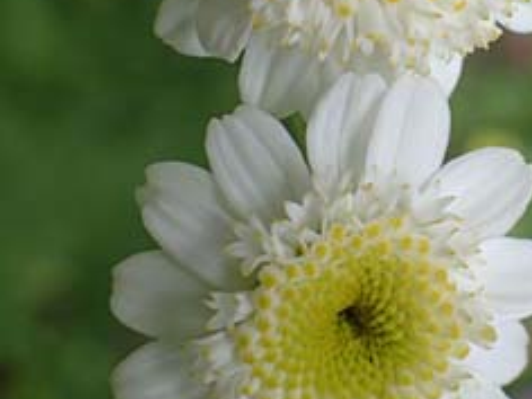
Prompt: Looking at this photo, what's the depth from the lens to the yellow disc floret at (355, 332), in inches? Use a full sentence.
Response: The estimated depth of the yellow disc floret at (355, 332) from the camera is 4.0 inches.

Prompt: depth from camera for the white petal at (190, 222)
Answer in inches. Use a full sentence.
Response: The distance between the lens and the white petal at (190, 222) is 4.0 inches.

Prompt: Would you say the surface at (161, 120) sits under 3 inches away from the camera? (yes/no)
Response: No

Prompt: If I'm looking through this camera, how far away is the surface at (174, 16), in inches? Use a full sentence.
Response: The estimated depth of the surface at (174, 16) from the camera is 4.0 inches.

